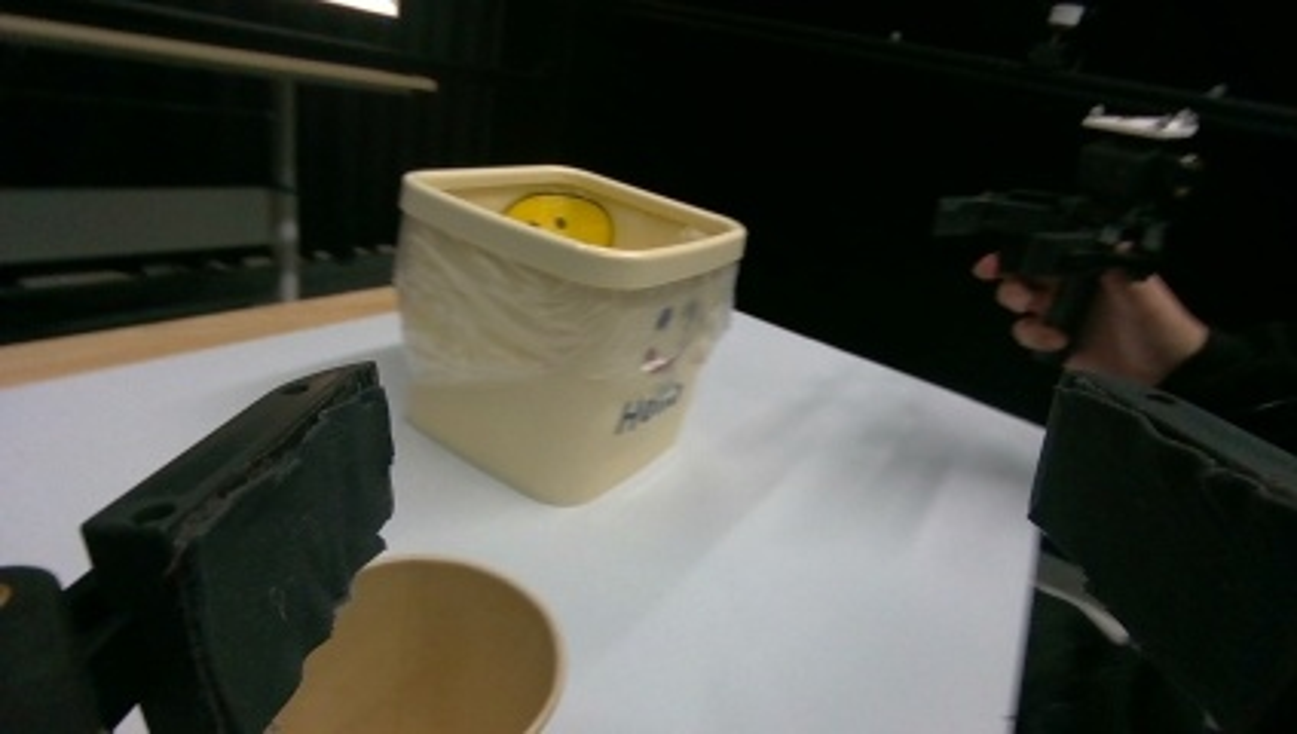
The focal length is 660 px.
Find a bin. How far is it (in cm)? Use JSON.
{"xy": [561, 328], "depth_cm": 31.9}
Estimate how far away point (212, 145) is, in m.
1.387
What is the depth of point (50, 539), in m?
0.270
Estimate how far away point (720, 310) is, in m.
0.421
